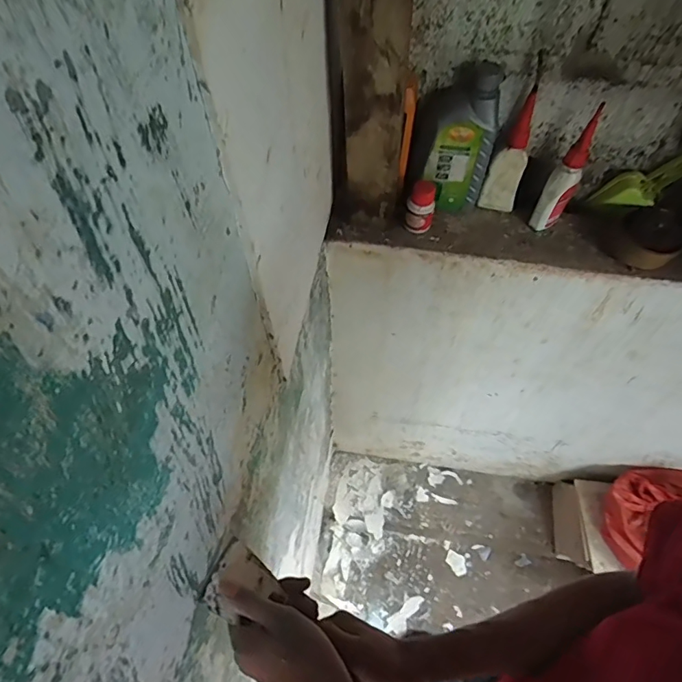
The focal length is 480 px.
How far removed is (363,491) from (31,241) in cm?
136.5

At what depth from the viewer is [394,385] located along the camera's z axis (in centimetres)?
106.4

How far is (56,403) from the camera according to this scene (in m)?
0.189

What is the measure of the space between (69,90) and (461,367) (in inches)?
33.90

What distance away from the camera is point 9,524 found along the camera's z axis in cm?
17.2

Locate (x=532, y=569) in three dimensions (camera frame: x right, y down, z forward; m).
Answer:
(0.541, 0.648, 1.348)

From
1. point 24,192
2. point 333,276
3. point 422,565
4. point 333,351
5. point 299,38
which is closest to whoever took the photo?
point 24,192

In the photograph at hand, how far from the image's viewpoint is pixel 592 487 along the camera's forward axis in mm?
1280

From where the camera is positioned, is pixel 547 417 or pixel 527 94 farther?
pixel 547 417

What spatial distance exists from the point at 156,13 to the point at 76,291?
5.33 inches

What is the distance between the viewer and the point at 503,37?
0.580 m

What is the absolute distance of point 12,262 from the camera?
0.518 ft

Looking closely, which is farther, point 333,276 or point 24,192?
point 333,276

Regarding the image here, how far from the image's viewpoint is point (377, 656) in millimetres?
415

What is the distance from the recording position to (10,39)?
14.6 cm

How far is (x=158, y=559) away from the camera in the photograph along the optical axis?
0.297m

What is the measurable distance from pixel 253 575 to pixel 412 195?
0.533 m

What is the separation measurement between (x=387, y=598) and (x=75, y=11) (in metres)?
1.445

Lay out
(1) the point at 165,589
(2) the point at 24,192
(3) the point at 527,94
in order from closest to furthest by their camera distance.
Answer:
(2) the point at 24,192 → (1) the point at 165,589 → (3) the point at 527,94

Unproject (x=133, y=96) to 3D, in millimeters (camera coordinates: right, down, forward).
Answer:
(-92, -108, 210)

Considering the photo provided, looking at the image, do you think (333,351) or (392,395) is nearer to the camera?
(333,351)

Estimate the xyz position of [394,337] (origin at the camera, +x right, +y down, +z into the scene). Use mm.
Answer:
(102, -6, 918)

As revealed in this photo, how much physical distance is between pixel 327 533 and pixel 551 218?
1073 mm
